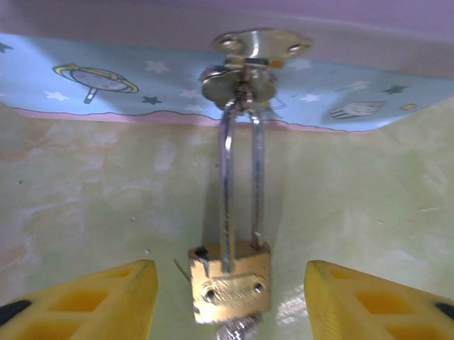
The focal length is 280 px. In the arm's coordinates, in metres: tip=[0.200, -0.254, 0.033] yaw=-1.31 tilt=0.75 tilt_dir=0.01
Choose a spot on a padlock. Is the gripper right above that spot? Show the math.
Padlock: at (228, 283)
Going straight down, the gripper lands at: (230, 256)
Error right in the image ≈ 0.001 m
Error up in the image ≈ -0.009 m
Image right, in the arm's axes = (cos(yaw), sin(yaw)) = (cos(-1.31), sin(-1.31)) = (0.258, -0.966)
Image up, in the arm's axes = (-sin(yaw), cos(yaw)) = (0.966, 0.258)
Move = error right × image right + error up × image up = 0.001 × (0.258, -0.966) + (-0.009) × (0.966, 0.258) = (-0.008, -0.003) m
New position = tip + move = (0.200, -0.254) + (-0.008, -0.003) = (0.192, -0.257) m
Distance to move = √((-0.008)² + (-0.003)²) = 0.009 m
Lined up (within 0.02 m)? 0.009 < 0.02, so yes
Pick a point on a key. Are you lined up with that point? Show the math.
Key: at (237, 330)
Going straight down, the gripper lands at: (230, 256)
Error right in the image ≈ 0.008 m
Error up in the image ≈ -0.030 m
Image right, in the arm's axes = (cos(yaw), sin(yaw)) = (cos(-1.31), sin(-1.31)) = (0.258, -0.966)
Image up, in the arm's axes = (-sin(yaw), cos(yaw)) = (0.966, 0.258)
Move = error right × image right + error up × image up = 0.008 × (0.258, -0.966) + (-0.030) × (0.966, 0.258) = (-0.027, -0.015) m
New position = tip + move = (0.200, -0.254) + (-0.027, -0.015) = (0.173, -0.269) m
Distance to move = √((-0.027)² + (-0.015)²) = 0.031 m
Lined up (within 0.02 m)? 0.031 ≥ 0.02, so no
